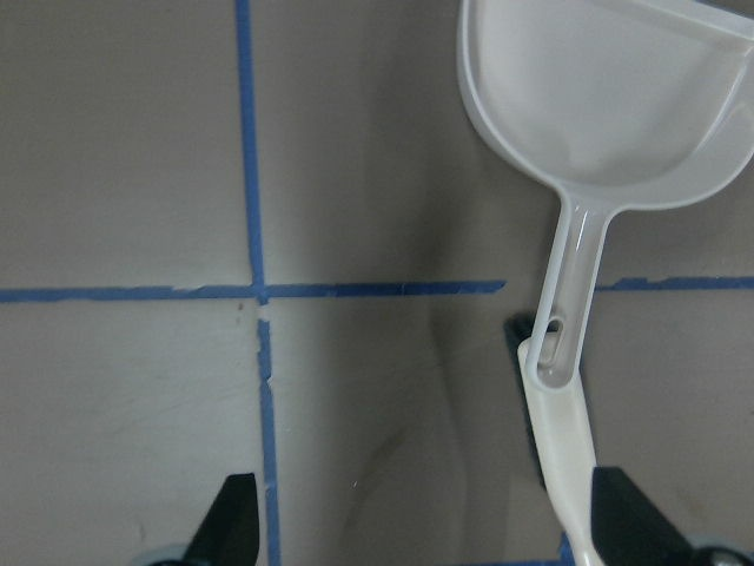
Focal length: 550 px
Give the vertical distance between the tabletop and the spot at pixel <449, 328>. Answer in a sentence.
It's 0 centimeters up.

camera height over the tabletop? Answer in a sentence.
The camera is at 41 centimeters.

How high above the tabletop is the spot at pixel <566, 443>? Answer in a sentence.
It's 6 centimeters up.

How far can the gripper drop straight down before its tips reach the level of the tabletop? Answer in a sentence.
The drop is 26 centimeters.

